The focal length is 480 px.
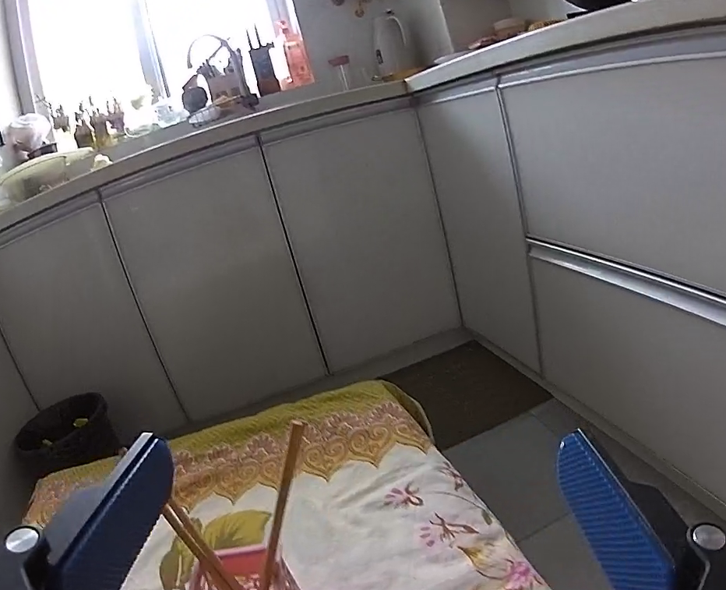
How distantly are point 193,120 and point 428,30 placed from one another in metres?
0.830

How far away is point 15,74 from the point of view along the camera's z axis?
1340 millimetres

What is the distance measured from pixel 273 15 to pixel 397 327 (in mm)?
1242

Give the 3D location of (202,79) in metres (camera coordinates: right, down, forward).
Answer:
(-0.563, -0.758, 1.507)

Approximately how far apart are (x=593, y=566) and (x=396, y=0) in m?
1.776

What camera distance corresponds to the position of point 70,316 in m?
1.030

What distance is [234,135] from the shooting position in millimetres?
1048

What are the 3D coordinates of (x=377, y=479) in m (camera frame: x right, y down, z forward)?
(0.016, 0.211, 0.522)

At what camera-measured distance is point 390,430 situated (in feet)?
1.974

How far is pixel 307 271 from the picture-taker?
1185 millimetres

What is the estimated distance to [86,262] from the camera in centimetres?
101.4

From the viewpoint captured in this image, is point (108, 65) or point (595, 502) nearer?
point (595, 502)

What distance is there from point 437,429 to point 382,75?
3.846 feet

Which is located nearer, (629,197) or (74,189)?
(629,197)

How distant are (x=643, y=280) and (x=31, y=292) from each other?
1.282 m

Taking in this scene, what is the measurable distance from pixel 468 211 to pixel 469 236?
6.8 centimetres

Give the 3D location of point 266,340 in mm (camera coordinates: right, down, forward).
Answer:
(-245, 114, 1198)

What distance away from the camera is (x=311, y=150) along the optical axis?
1111mm

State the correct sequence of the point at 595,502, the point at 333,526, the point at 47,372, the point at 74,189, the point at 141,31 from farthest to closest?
the point at 141,31 > the point at 47,372 > the point at 74,189 > the point at 333,526 > the point at 595,502

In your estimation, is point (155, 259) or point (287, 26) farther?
point (287, 26)

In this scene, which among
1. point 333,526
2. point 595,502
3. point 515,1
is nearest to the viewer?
point 595,502

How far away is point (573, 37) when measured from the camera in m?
0.543

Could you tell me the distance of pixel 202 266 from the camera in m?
1.104
